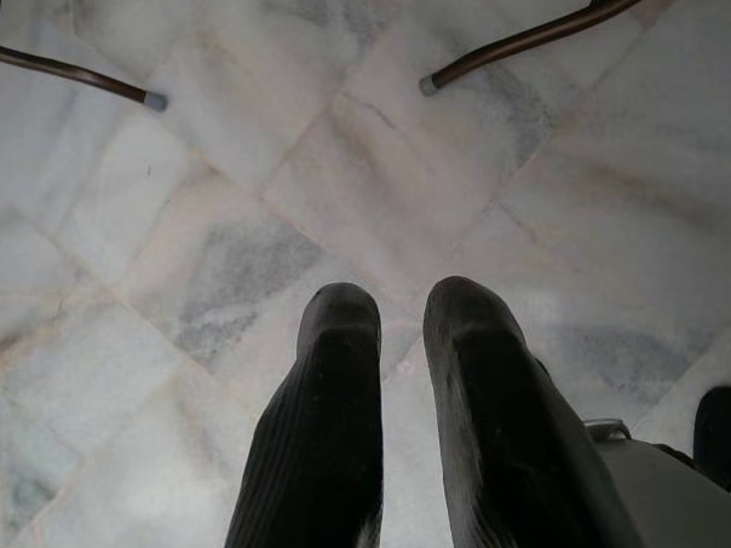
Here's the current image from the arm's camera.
- which is deeper point (447, 263) or point (176, 109)
Tell me briefly.
- Of point (447, 263) and point (176, 109), the one sitting further away is point (176, 109).
- For this photo, is point (229, 133) or point (593, 244) closer to the camera? Tell me briefly.
- Weighing point (229, 133) against point (593, 244) for camera distance, the nearer is point (593, 244).
- is point (308, 218) closer than 34cm to the camera
(yes/no)
- No
- What's the distance from my viewpoint to point (34, 438)? Measure in cm. A rough figure will do. Tell me briefly.
- Point (34, 438) has a depth from the camera of 72cm.
- How much is the distance from point (436, 97) to point (308, 218)? Measure in cm. A rough figure will do. Tell me briefly.
- Point (308, 218) lies at a distance from point (436, 97) of about 23cm.
- In this picture, how far from the camera is point (436, 97)? Measure in cm. A rough figure will do. Tell me briefly.
- In camera coordinates, point (436, 97) has a depth of 65cm.
